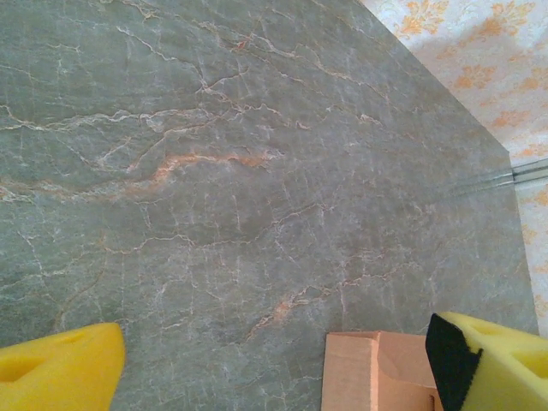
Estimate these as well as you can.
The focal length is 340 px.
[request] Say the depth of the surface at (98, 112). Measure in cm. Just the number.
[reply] 17.0
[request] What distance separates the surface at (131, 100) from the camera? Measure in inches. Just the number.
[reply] 7.2
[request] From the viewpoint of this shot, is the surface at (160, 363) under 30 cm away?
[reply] yes
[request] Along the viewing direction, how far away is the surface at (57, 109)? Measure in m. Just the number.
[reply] 0.158
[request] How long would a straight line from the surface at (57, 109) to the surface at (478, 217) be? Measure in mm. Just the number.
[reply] 512
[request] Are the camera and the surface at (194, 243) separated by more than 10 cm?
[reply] yes
